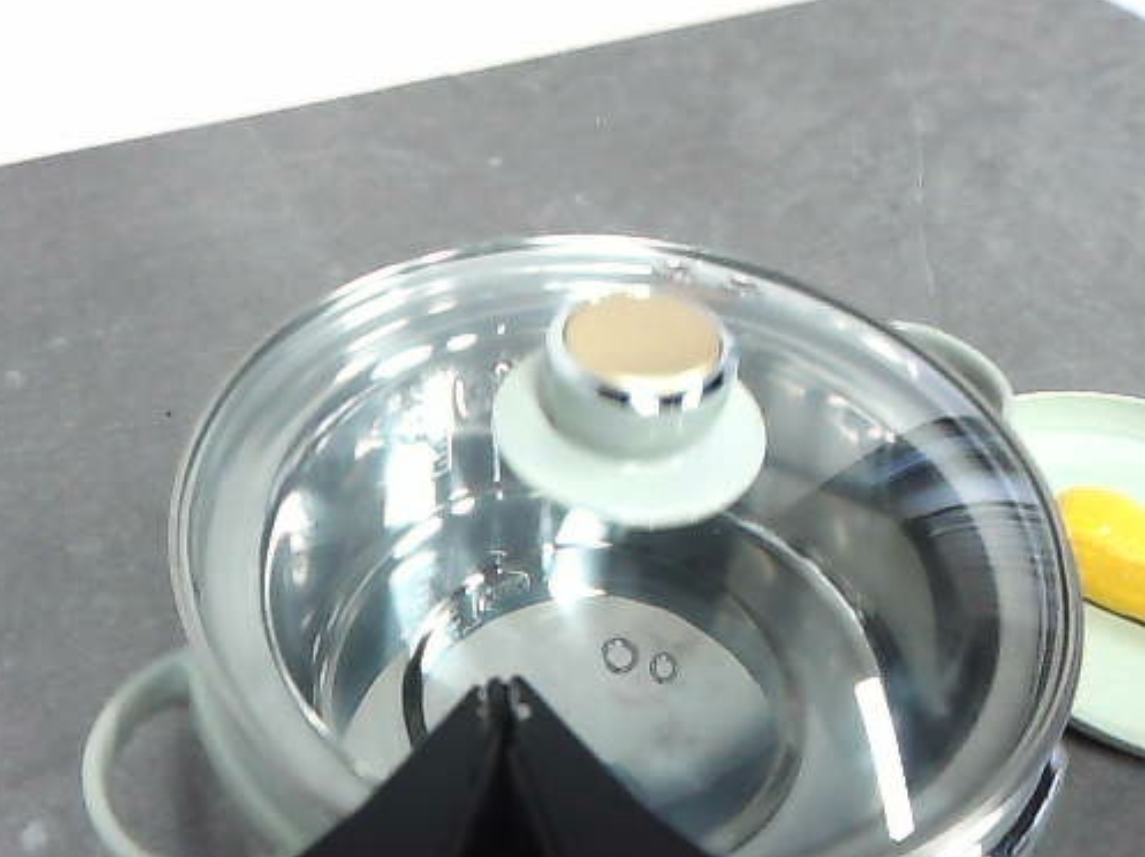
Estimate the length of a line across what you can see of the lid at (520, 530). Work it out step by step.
Real size: about 23.3 cm
Opposite edges: (187, 464), (1075, 641)
Size in pixels = sqrt((1075 - 187)^2 + (641 - 464)^2) = 905 px
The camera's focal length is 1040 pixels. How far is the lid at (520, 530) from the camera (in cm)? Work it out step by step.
Depth = focal length * real size / size in pixels = 1040 * 23.3 / 905 = 26.8 cm
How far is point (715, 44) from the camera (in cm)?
83.8
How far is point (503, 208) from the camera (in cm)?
66.9
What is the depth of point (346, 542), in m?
0.33
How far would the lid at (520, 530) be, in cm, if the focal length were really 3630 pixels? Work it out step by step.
Depth = focal length * real size / size in pixels = 3630 * 23.3 / 905 = 93.5 cm
